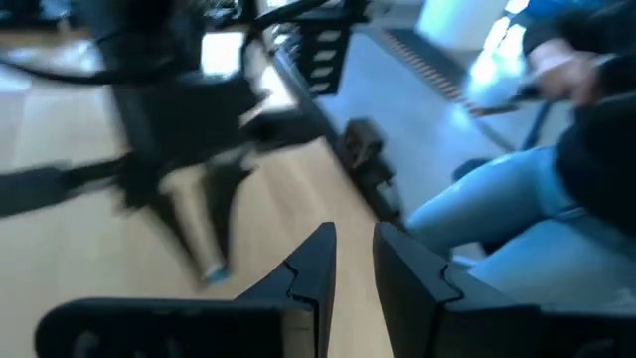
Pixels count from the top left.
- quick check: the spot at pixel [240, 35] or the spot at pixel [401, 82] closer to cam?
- The spot at pixel [240, 35] is closest.
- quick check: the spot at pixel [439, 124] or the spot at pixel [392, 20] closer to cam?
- The spot at pixel [439, 124] is closest.
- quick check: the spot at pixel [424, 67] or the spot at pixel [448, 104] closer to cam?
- The spot at pixel [448, 104] is closest.
